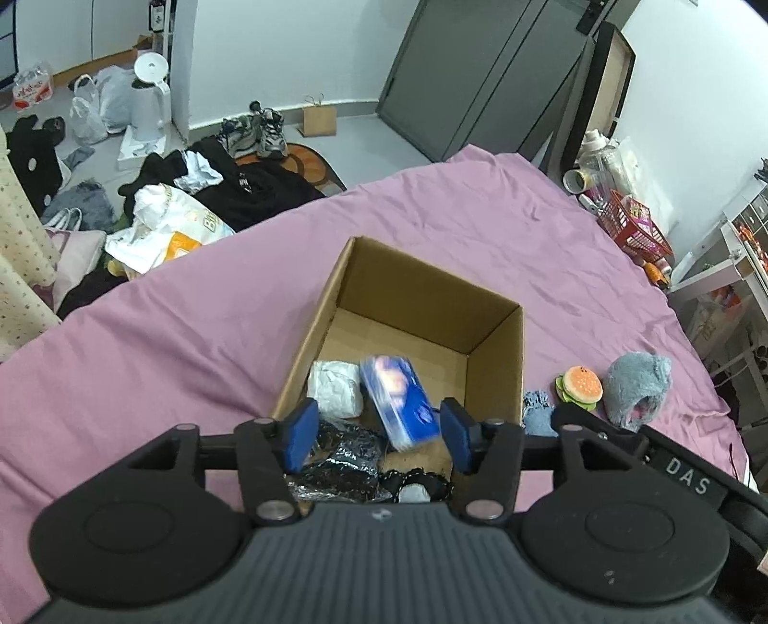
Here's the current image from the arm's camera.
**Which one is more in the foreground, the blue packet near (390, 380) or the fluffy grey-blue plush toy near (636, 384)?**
The blue packet

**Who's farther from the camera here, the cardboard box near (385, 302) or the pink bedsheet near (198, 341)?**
The cardboard box

